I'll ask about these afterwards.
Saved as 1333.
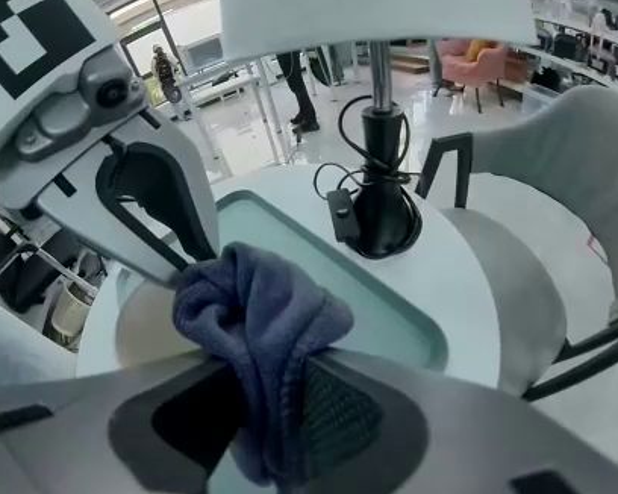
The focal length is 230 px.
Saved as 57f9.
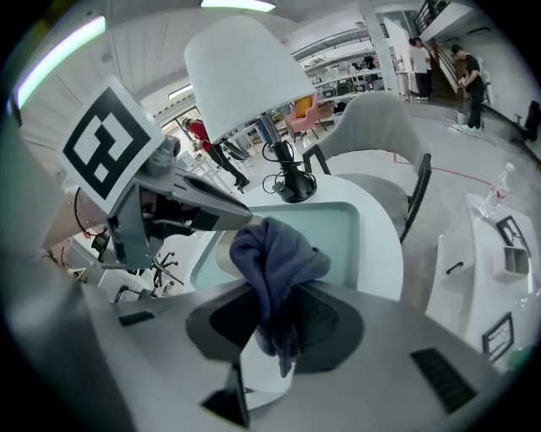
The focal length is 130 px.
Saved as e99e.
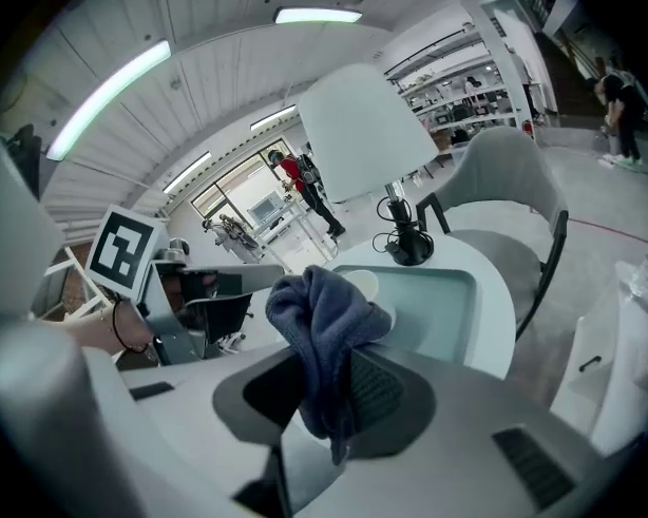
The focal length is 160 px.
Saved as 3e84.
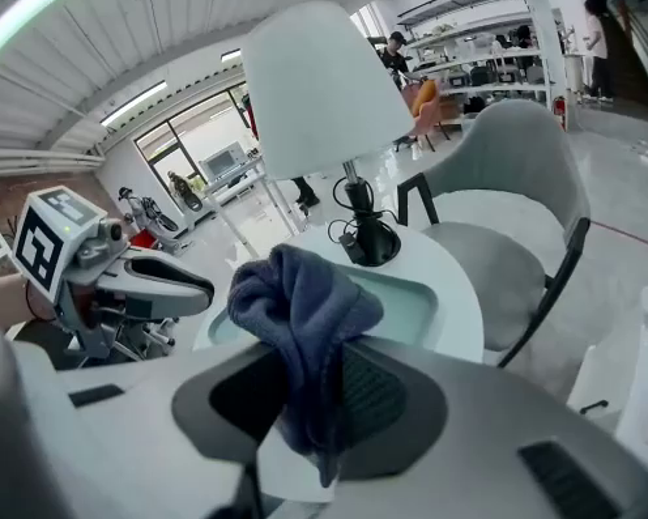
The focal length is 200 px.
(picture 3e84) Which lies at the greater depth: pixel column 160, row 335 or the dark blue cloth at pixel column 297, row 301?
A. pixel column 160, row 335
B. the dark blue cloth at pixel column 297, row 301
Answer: A
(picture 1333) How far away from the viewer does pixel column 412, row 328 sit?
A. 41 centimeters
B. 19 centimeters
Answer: B
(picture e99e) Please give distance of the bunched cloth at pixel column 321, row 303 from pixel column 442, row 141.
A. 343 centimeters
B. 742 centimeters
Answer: A
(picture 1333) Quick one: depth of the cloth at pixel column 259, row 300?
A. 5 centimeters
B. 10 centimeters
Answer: B
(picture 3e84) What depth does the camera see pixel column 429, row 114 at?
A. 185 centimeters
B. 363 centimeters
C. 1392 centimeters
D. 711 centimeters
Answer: A
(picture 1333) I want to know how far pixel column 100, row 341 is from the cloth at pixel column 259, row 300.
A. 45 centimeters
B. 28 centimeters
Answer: B
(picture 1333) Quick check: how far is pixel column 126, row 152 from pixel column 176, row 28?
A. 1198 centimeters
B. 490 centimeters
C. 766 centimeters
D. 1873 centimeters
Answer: B
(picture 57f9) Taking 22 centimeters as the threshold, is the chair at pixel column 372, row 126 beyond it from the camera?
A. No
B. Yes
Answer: B
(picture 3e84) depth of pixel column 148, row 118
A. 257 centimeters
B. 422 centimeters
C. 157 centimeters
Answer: A
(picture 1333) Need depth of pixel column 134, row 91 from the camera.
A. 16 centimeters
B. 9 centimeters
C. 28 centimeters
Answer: B
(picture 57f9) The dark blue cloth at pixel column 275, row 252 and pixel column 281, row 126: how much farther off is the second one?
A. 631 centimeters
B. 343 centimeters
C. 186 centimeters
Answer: B
